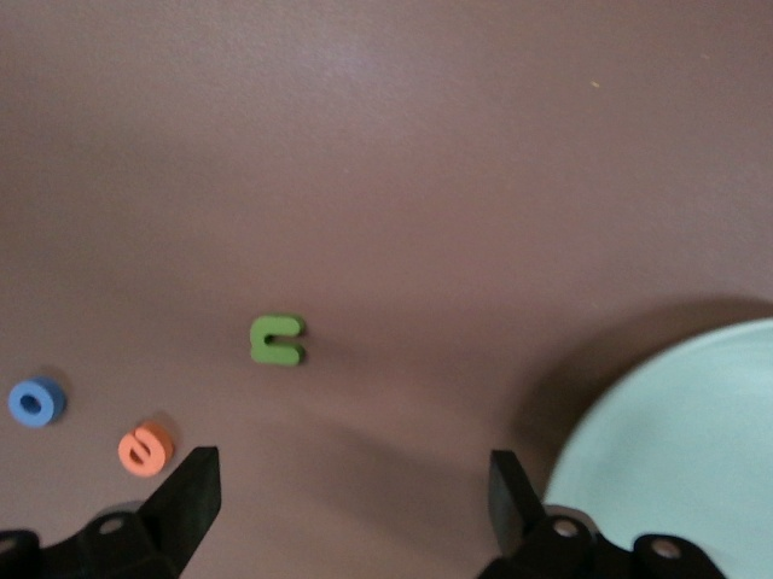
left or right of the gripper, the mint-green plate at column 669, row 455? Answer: Right
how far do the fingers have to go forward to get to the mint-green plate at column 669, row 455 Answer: 5.1 centimetres
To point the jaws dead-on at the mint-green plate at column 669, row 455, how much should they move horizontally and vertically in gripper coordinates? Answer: 14.4 centimetres to the right and 2.4 centimetres down
